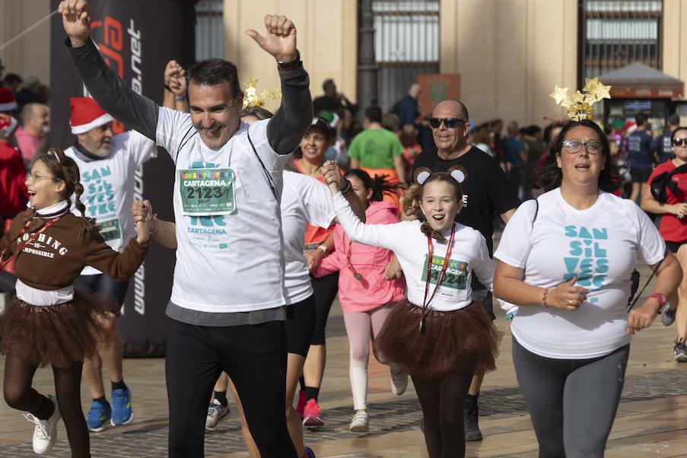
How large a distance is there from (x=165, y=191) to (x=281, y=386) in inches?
267

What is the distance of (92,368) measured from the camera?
964 cm

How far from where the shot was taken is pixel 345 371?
41.9 feet

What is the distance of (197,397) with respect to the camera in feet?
19.5

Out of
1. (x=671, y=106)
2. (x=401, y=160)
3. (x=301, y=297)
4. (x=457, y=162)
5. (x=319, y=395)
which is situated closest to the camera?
(x=301, y=297)

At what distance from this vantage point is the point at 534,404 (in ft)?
21.0

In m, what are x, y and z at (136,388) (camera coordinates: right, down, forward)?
(-1.40, 1.08, 11.52)

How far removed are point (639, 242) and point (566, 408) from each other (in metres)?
0.67

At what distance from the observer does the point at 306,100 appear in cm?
577

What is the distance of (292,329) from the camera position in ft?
25.5

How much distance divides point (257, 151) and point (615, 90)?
91.2 ft

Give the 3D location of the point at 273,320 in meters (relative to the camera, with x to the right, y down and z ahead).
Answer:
(-0.25, 0.32, 6.01)

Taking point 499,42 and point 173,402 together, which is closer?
point 173,402

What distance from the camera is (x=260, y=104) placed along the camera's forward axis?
8826 millimetres

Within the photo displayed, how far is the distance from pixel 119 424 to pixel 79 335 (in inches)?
91.6

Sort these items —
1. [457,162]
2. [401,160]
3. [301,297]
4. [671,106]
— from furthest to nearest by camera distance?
[671,106] → [401,160] → [457,162] → [301,297]

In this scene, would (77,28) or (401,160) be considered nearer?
(77,28)

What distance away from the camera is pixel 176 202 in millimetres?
6205

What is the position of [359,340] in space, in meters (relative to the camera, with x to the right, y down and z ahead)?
(0.09, 0.65, 9.90)

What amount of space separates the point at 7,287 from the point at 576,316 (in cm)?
808

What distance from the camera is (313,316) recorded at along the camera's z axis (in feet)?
25.2

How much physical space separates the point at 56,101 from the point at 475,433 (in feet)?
15.6

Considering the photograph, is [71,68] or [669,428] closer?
[669,428]
